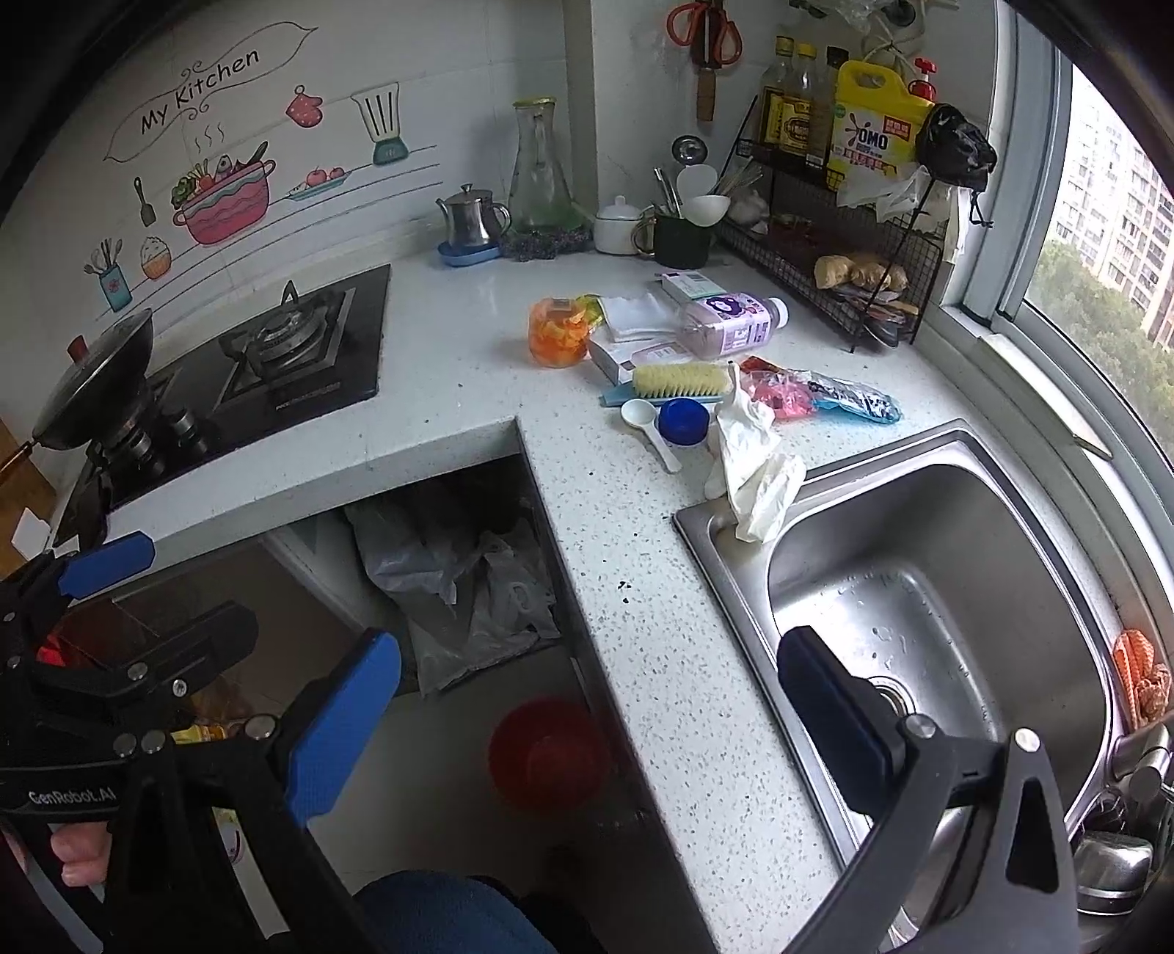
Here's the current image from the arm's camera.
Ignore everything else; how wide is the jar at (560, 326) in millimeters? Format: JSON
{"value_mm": 61}
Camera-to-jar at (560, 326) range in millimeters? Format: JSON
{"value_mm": 413}
